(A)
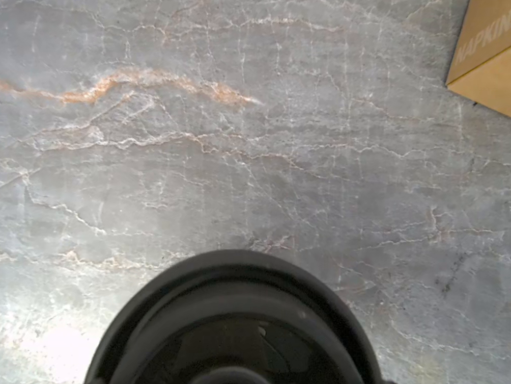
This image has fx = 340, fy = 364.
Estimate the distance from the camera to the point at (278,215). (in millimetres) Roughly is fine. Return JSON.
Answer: {"answer_mm": 214}
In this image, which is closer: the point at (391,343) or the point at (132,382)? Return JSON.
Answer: {"answer": "point at (132,382)"}
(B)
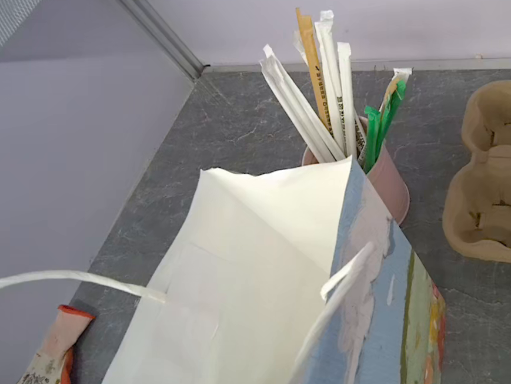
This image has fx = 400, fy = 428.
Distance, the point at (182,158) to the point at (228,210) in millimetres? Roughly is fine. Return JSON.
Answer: {"answer_mm": 537}
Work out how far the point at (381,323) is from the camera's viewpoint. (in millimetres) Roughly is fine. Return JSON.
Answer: {"answer_mm": 238}
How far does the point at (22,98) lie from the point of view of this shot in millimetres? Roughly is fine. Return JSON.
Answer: {"answer_mm": 768}
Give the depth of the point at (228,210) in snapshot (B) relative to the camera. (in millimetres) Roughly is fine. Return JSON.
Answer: {"answer_mm": 269}
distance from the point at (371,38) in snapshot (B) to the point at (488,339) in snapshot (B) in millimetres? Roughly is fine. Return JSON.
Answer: {"answer_mm": 465}
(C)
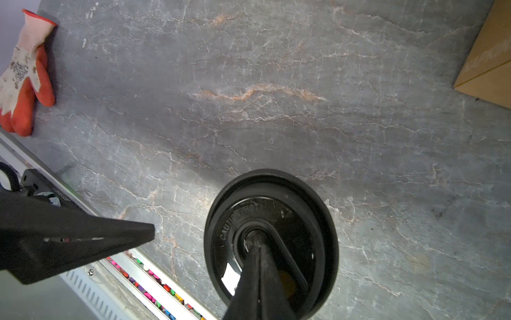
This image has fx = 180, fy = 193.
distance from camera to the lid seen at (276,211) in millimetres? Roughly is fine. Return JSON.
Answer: {"answer_mm": 104}
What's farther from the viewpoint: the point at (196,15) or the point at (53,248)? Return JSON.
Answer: {"answer": "point at (196,15)"}
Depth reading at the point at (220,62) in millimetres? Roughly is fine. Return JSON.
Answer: {"answer_mm": 255}
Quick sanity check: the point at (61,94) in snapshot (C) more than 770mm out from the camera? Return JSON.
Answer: {"answer": false}
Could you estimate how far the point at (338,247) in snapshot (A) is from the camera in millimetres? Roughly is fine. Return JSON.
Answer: {"answer_mm": 216}
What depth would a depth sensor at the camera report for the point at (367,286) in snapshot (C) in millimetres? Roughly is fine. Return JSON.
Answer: {"answer_mm": 197}
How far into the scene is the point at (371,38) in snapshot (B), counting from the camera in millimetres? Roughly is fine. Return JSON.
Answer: {"answer_mm": 624}
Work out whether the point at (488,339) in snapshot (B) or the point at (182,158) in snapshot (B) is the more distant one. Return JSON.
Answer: {"answer": "point at (182,158) in snapshot (B)"}
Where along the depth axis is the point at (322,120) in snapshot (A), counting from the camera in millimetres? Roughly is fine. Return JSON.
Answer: {"answer_mm": 223}
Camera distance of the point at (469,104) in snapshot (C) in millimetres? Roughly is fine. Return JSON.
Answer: {"answer_mm": 180}
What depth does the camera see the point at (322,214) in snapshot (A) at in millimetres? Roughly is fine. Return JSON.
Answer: {"answer_mm": 217}
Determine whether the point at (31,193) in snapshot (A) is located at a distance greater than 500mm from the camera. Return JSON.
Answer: {"answer": false}
